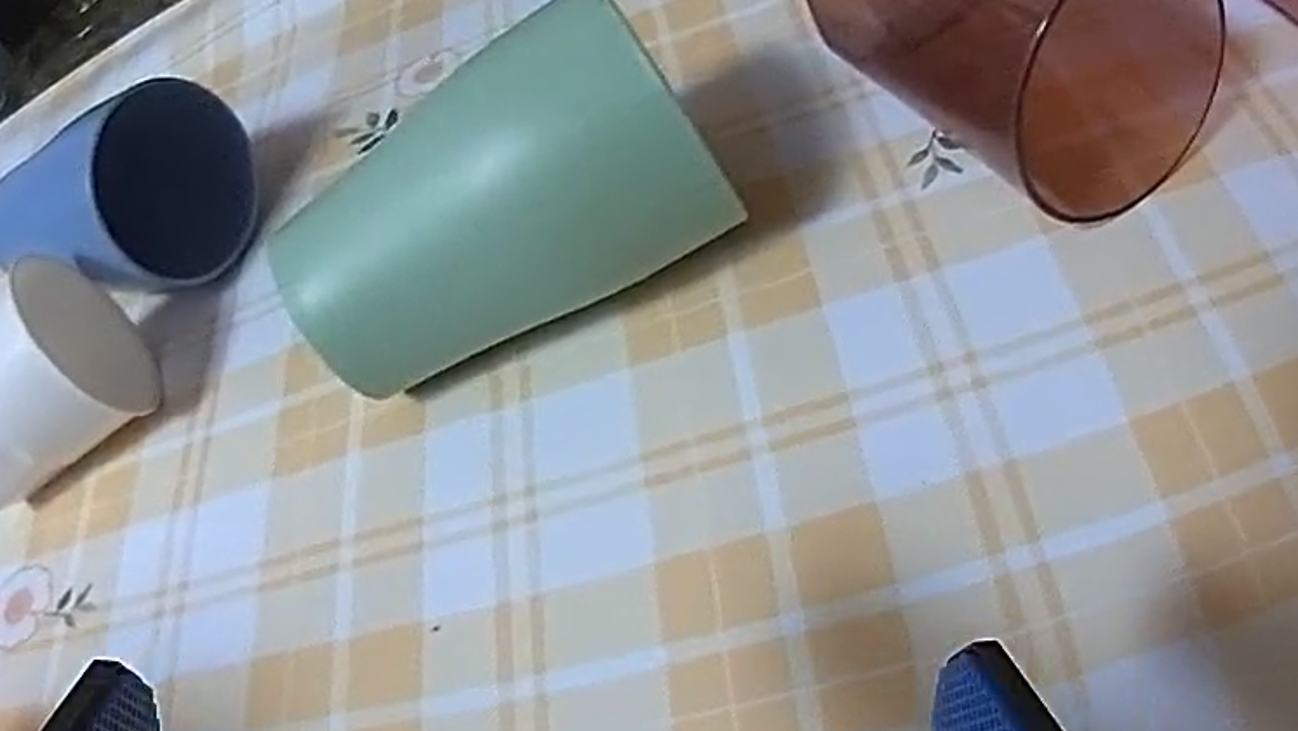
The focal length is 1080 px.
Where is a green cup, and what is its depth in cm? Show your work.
Pixel: (548, 174)
Opposite edges: (300, 330), (672, 94)
Size in pixels = sqrt((672 - 300)**2 + (330 - 94)**2) = 441 px
True size ~ 10.3 cm
Depth = focal length * true size / size in pixels = 1080 * 10.3 / 441 = 25.2 cm
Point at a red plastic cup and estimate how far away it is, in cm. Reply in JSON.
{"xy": [964, 9], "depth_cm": 20.5}
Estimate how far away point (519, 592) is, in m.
0.237
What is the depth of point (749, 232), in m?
0.270
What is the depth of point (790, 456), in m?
0.226
